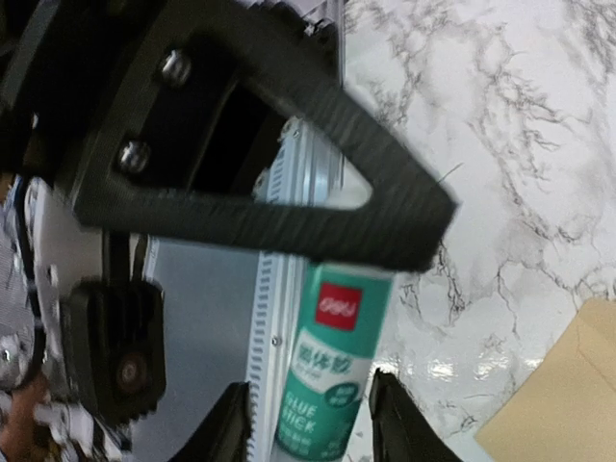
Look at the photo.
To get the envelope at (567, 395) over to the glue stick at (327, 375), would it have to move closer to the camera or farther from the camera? closer
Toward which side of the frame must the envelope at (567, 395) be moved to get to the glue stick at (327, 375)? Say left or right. left
